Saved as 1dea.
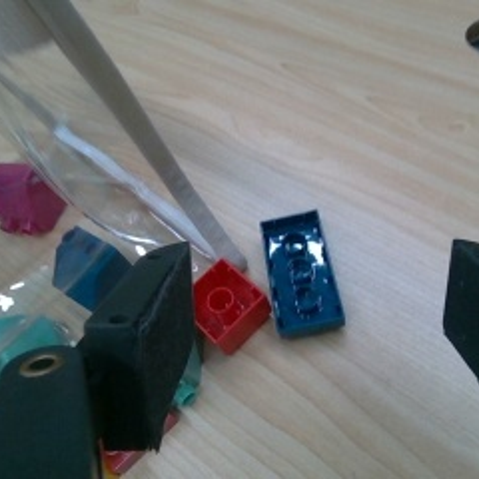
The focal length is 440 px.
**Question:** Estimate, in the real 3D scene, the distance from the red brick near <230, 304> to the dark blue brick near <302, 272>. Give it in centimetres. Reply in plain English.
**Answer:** Measured in 3D, the distance from the red brick near <230, 304> to the dark blue brick near <302, 272> is 4.1 centimetres.

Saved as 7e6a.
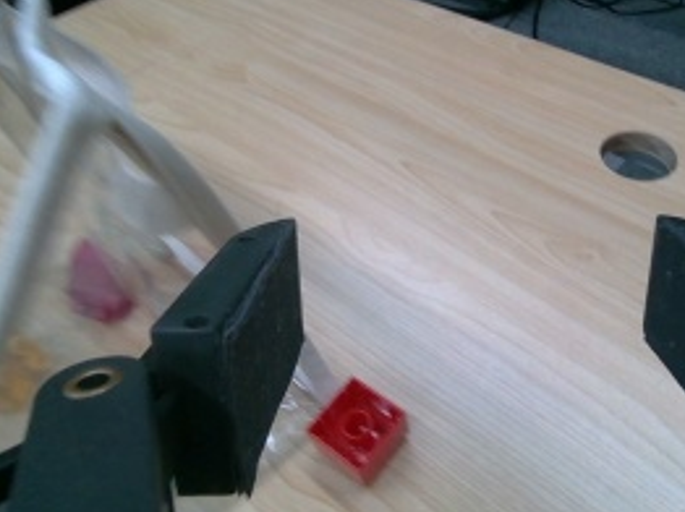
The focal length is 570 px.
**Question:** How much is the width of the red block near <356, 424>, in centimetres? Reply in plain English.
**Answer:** To grasp the red block near <356, 424>, the gripper must open about 3.5 centimetres.

